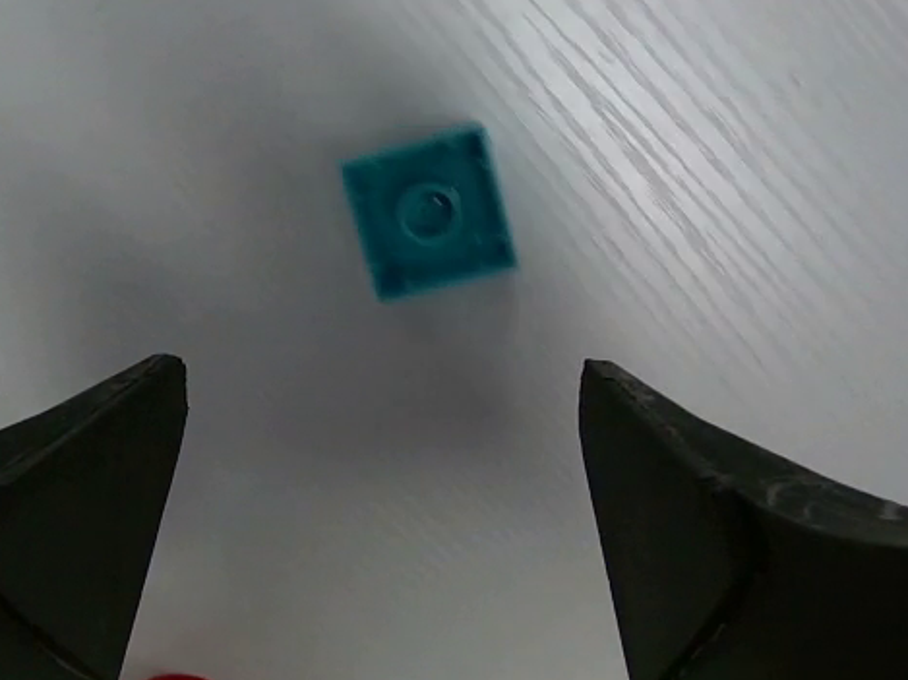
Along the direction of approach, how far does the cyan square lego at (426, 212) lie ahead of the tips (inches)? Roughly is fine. 2 in forward.
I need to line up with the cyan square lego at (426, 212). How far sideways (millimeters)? It's 10 mm to the right.
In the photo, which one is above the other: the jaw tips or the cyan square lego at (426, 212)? In the photo, the cyan square lego at (426, 212) is above the jaw tips.
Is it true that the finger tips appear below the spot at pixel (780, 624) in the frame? No.
